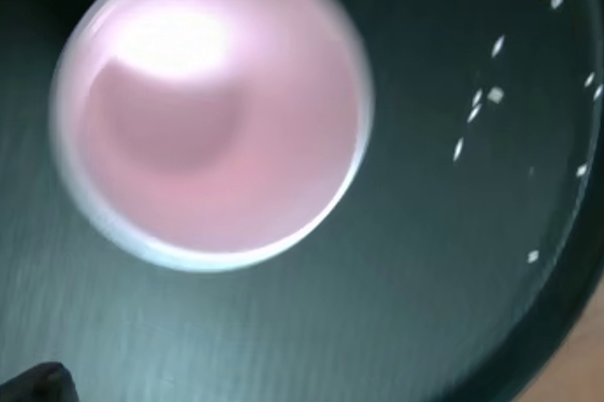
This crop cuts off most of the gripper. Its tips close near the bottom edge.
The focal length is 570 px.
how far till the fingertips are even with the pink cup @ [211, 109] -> 13.0 centimetres
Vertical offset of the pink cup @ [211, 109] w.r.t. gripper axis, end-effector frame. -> 0.6 centimetres up
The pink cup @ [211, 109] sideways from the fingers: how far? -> 4.9 centimetres left
